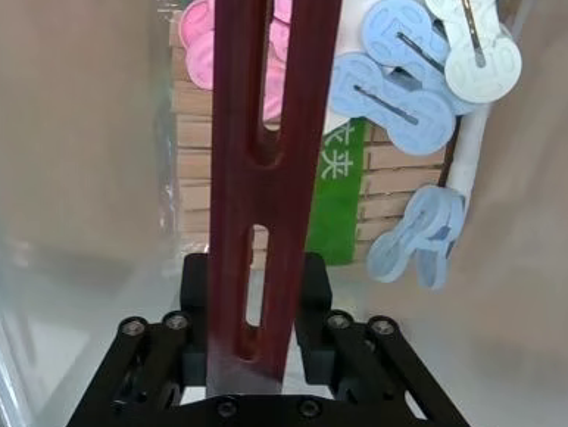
The z-distance from the camera to the surface at (464, 5) is 20.5 centimeters.
The z-distance from the camera to the surface at (483, 66) is 20.9 centimeters.
The z-distance from the camera to the surface at (150, 387) is 13.6 centimeters.
The z-distance from the camera to the surface at (386, 214) is 28.3 centimeters.
